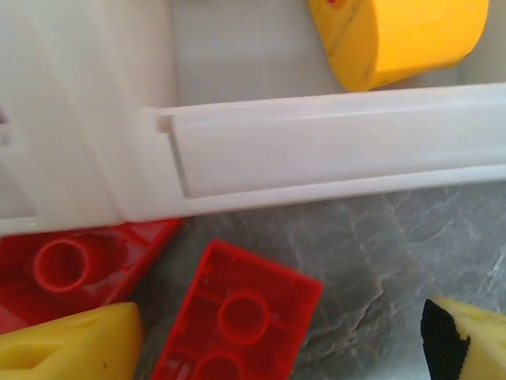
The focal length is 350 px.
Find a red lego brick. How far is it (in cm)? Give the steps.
Position in the image: (243, 320)
Endpoints: (177, 318), (291, 367)
Size in pixels = sqrt((291 - 177)^2 + (367 - 318)^2) = 124 px
True size: about 3.3 cm
Distance from the camera = focal length * true size / size in pixels = 350 * 3.3 / 124 = 9.3 cm
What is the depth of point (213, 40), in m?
0.11
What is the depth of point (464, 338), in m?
0.07
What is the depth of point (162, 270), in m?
0.11
